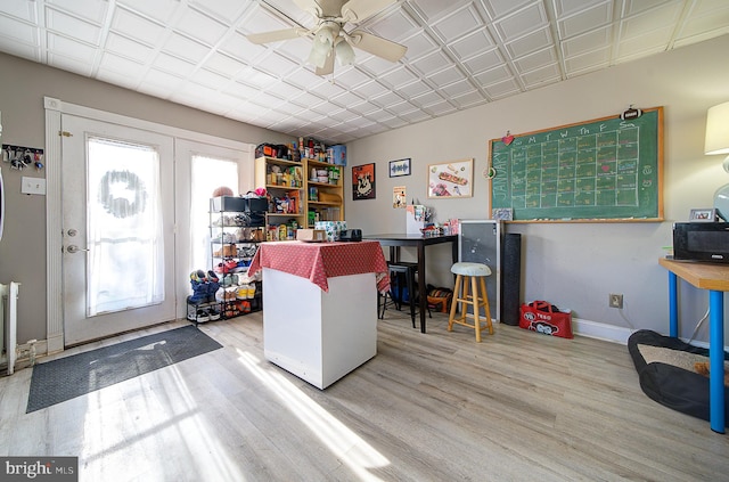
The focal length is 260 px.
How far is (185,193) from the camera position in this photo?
10.6 feet

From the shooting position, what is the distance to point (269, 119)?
11.7 feet

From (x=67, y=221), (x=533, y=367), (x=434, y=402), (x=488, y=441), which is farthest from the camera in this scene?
(x=67, y=221)

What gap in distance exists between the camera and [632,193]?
2.42m

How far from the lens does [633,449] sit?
4.23 feet

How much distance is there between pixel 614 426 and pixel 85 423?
2.95 m

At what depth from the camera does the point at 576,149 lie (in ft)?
8.70

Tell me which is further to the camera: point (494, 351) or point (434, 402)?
point (494, 351)

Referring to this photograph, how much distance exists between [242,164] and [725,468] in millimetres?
4693

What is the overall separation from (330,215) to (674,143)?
4.19m

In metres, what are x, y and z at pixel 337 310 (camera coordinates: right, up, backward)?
(-0.18, -0.48, -1.82)

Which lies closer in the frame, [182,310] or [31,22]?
[31,22]

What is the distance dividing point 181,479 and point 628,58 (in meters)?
4.26

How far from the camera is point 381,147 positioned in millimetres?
4188

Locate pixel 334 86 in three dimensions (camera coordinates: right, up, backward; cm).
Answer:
(-32, 162, -275)

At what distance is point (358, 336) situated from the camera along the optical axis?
2.01 meters

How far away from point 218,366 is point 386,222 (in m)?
2.88

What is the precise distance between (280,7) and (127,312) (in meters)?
3.24

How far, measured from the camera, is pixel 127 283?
2.84 metres

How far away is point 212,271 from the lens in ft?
11.1

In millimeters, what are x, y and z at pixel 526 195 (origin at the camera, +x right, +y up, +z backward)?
(1817, 510, -2953)

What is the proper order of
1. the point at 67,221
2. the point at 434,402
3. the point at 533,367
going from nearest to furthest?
the point at 434,402 → the point at 533,367 → the point at 67,221

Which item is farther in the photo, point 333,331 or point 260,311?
point 260,311
